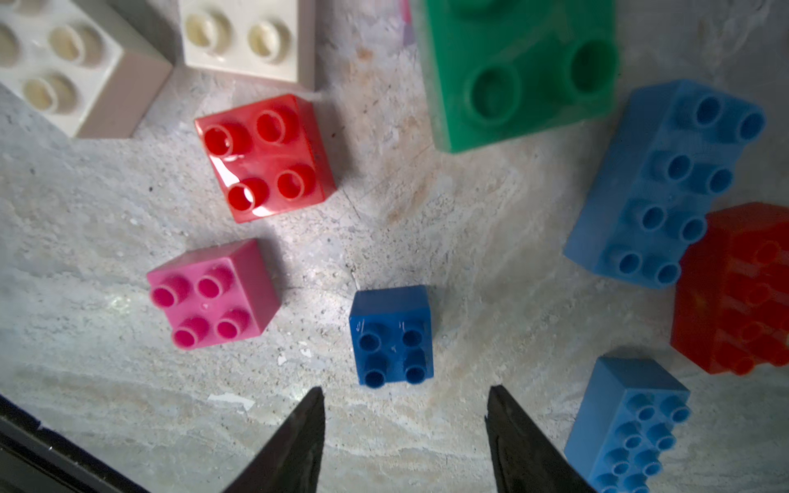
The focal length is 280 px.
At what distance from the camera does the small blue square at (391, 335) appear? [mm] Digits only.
106
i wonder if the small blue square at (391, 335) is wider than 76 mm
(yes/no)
No
